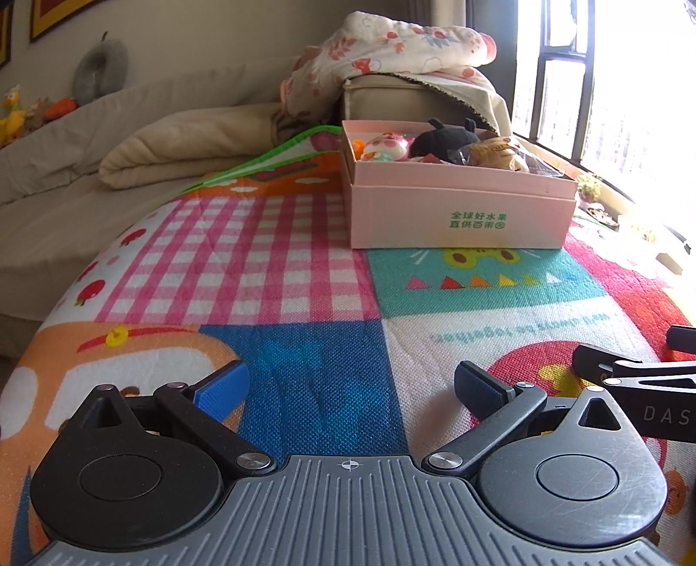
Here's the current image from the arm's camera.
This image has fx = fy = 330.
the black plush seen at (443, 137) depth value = 320 millimetres
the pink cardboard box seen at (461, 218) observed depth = 234 millimetres
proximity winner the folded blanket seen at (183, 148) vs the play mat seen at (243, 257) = the play mat
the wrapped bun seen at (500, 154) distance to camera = 248 millimetres
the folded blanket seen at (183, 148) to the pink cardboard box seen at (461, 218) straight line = 588 millimetres
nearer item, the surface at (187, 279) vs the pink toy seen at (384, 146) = the surface at (187, 279)
